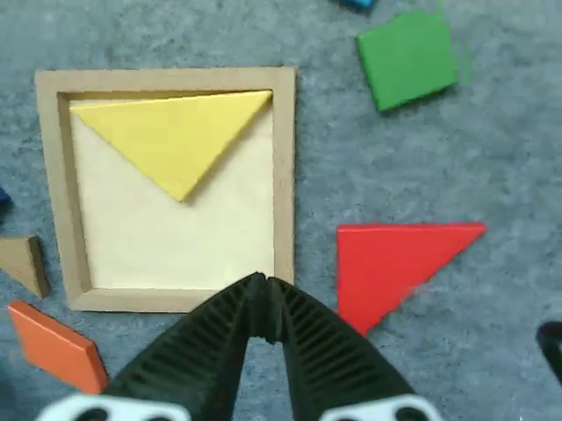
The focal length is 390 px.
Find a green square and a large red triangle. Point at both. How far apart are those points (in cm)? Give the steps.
Green square: at (407, 59), depth ≈ 16.7 cm
Large red triangle: at (386, 256), depth ≈ 18.7 cm
Gap across the image ≈ 8.6 cm
Depth gap = 18.7 - 16.7 = 2.0 cm
Straight-line distance = √(gap across the image² + depth gap²) = √(8.6² + 2.0²) = 8.8 cm
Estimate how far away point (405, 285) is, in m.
0.189
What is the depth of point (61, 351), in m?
0.219
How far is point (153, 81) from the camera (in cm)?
18.1
